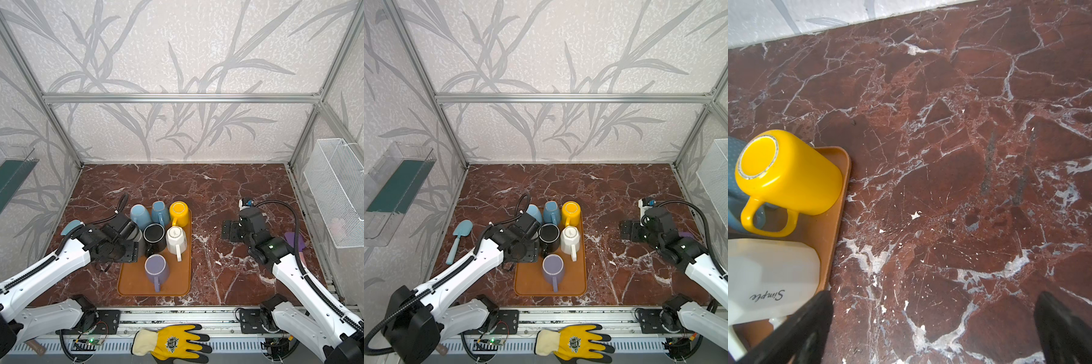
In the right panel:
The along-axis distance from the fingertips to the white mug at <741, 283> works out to 2.6 in.
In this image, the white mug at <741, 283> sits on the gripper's left.
